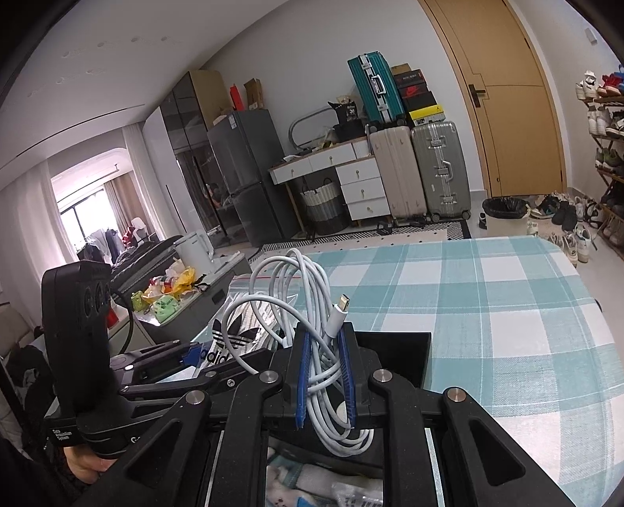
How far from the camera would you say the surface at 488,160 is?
around 159.6 centimetres
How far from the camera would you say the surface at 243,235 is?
around 295.8 centimetres
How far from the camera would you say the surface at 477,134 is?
around 153.8 centimetres
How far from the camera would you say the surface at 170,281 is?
around 98.2 centimetres
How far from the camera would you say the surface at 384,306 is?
around 34.5 centimetres
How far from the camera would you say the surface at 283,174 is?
around 212.6 centimetres
